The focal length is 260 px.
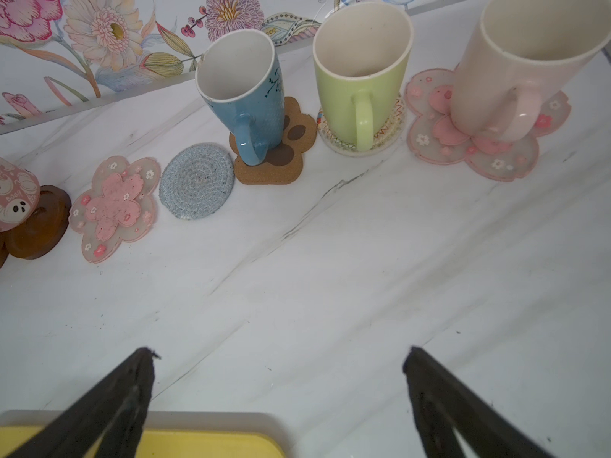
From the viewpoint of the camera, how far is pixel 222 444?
243 mm

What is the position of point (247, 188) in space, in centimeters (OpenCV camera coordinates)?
(-7.6, -4.9, 31.9)

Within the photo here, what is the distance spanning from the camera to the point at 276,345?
10.43 inches

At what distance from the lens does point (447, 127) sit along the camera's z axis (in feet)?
0.99

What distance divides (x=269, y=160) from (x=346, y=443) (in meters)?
0.28

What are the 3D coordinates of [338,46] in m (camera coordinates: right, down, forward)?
(0.030, -0.167, 0.247)

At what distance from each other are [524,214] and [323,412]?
0.26 metres

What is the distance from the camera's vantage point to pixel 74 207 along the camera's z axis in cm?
34.8

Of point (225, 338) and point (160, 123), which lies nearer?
point (225, 338)

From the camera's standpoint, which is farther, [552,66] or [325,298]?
[325,298]

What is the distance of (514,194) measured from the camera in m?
0.28

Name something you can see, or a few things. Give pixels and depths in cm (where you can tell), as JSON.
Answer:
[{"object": "green cup", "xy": [359, 79], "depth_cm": 20.6}, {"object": "dark brown coaster", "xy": [38, 224], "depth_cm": 34.0}, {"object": "blue cup", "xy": [243, 90]}, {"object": "pale pink cup", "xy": [521, 67], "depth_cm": 19.8}]

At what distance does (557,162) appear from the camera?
278mm

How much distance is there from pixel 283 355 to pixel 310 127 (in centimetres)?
24.9

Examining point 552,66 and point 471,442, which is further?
point 552,66

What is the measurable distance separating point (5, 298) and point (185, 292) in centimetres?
28.9

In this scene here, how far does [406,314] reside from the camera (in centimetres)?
25.8

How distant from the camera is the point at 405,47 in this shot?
0.22 m
